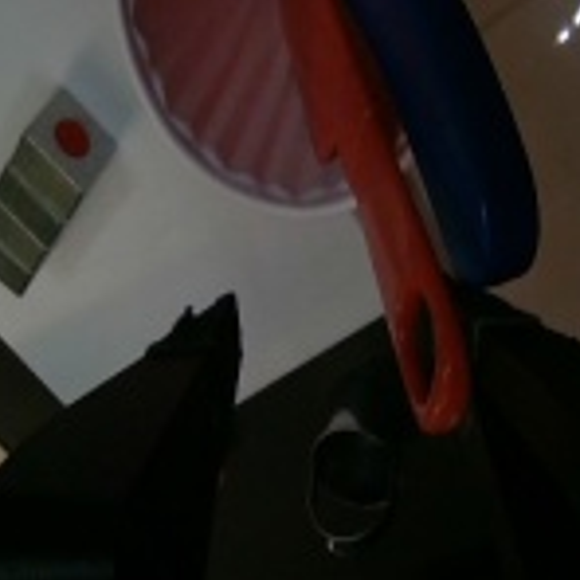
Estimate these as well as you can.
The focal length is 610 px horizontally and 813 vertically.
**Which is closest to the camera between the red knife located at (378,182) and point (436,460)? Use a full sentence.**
In the depth comparison of the red knife located at (378,182) and point (436,460), the closer one is the red knife located at (378,182).

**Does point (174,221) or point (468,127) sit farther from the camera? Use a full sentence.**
As for point (174,221) and point (468,127), the farther away is point (174,221).

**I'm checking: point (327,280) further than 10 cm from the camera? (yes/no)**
Yes.

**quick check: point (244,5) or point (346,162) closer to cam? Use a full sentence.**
Of point (244,5) and point (346,162), the camera is closer to point (346,162).

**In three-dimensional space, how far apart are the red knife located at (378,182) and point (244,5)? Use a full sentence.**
As the crow flies, the red knife located at (378,182) to point (244,5) is 11.6 cm.

